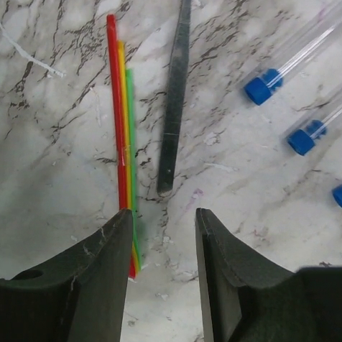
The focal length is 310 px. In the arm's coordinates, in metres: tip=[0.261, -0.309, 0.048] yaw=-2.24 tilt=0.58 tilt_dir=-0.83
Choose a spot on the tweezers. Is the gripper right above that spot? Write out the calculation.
Tweezers: at (174, 108)
Spot straight below the gripper: (162, 192)
Offset right in the picture ≈ 0.007 m
Offset up in the picture ≈ 0.048 m
Picture right, in the arm's axes = (cos(yaw), sin(yaw)) = (cos(-2.24), sin(-2.24)) = (-0.620, -0.784)
Picture up, in the arm's axes = (-sin(yaw), cos(yaw)) = (0.784, -0.620)
Move = offset right × picture right + offset up × picture up = 0.007 × (-0.620, -0.784) + 0.048 × (0.784, -0.620) = (0.033, -0.035) m
Target = tip + move = (0.261, -0.309) + (0.033, -0.035) = (0.294, -0.344) m
Distance to move = √(0.033² + (-0.035)²) = 0.048 m
Lined up (within 0.02 m)? 0.048 ≥ 0.02, so no
